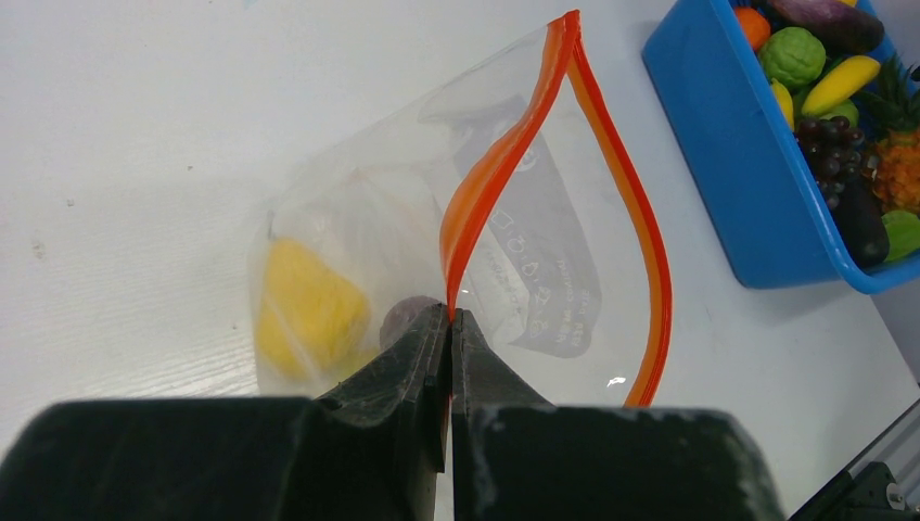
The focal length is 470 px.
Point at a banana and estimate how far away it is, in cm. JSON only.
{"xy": [854, 73], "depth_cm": 51.8}
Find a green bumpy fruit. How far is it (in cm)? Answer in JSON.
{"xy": [793, 56], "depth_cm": 52.5}
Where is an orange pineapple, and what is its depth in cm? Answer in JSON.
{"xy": [892, 107], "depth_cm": 54.1}
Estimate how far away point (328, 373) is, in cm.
32.2
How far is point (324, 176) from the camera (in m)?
0.382
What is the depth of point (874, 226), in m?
0.484
